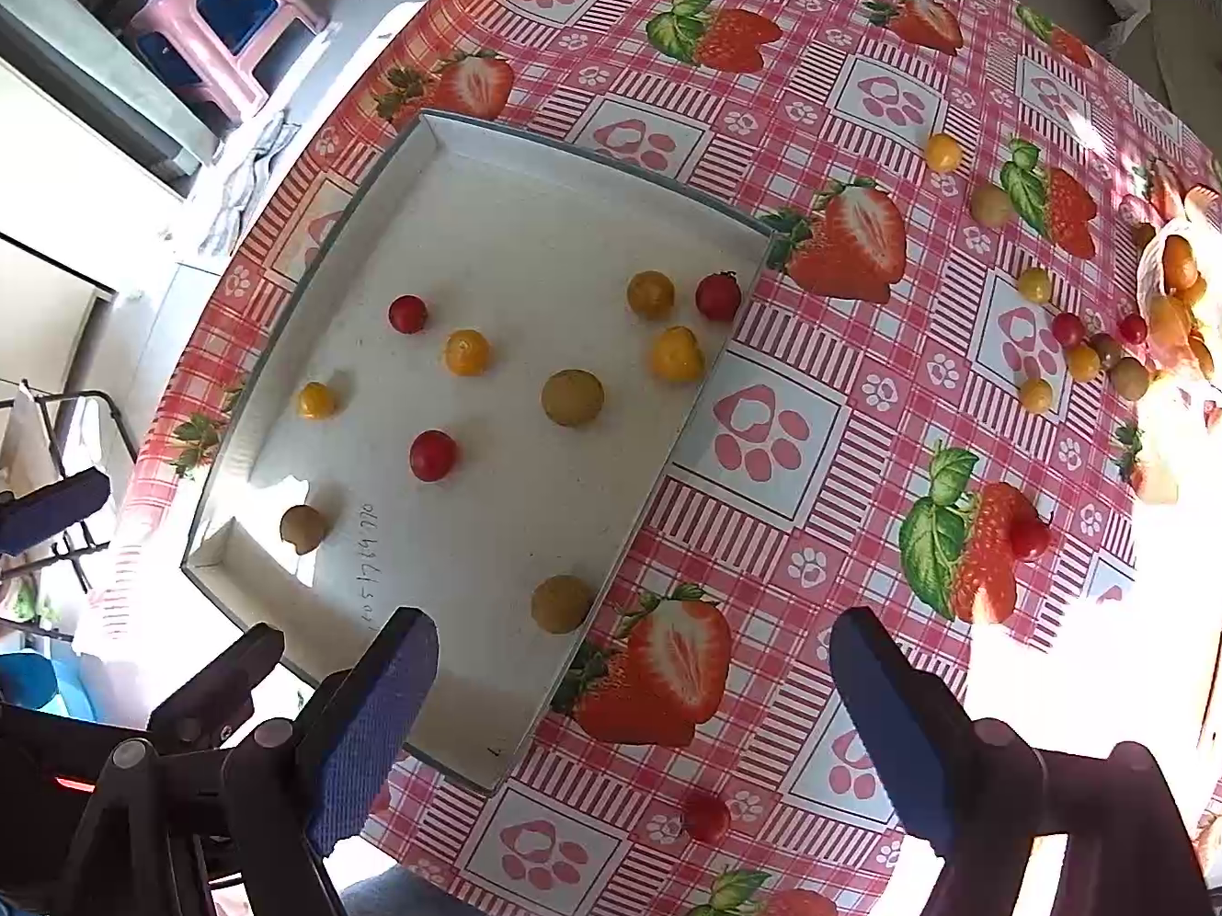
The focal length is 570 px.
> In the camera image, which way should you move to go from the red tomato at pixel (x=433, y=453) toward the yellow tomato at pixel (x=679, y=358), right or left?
right
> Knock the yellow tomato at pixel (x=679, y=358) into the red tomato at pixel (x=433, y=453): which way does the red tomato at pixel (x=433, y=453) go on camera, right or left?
left
